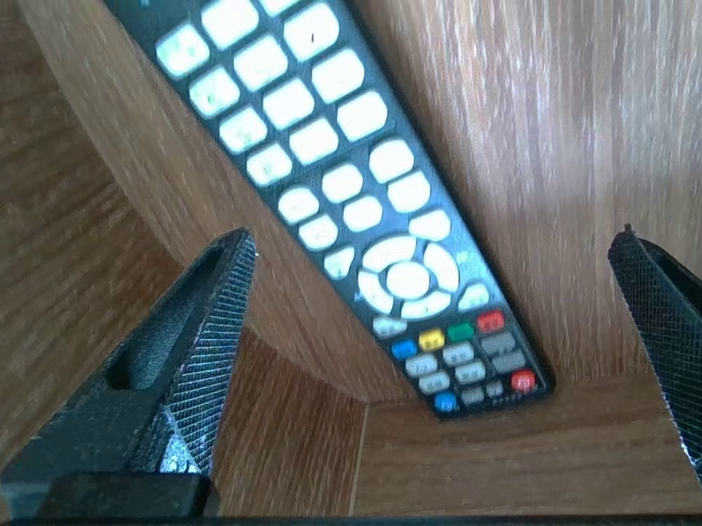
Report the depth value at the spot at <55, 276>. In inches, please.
Roughly 5.4 in.
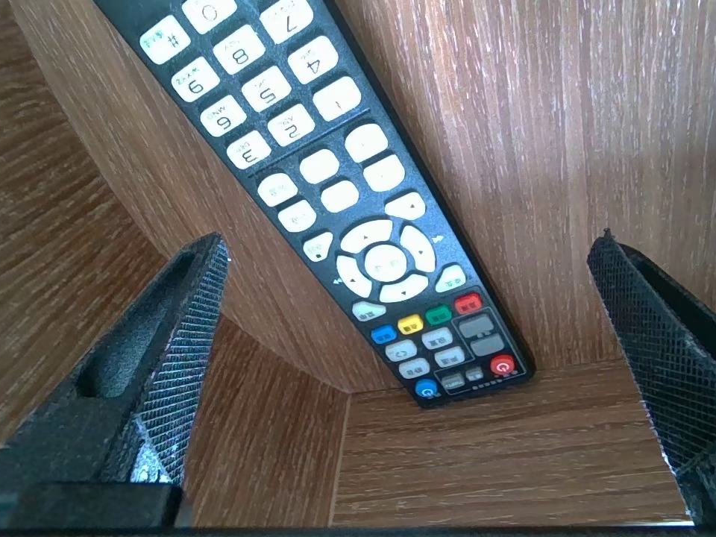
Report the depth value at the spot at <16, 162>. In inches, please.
Roughly 5.4 in.
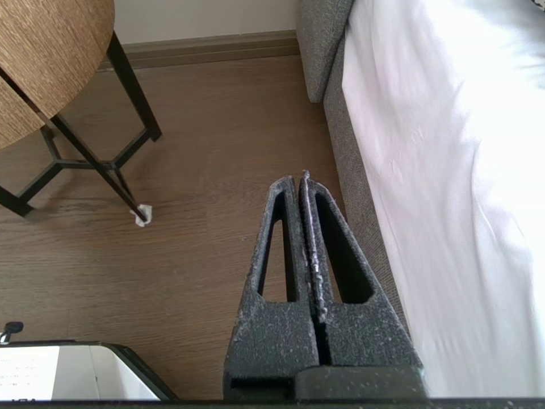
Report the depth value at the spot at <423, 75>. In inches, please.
Roughly 14.9 in.
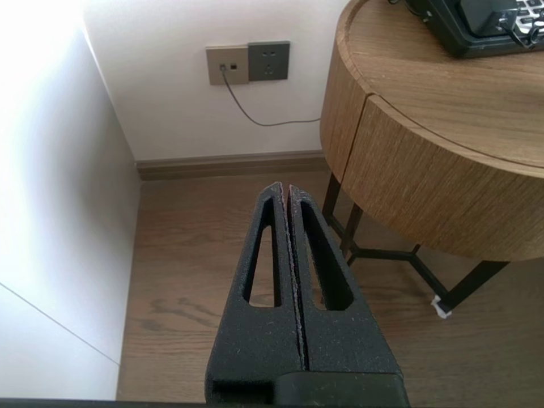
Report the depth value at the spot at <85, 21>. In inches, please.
Roughly 26.4 in.
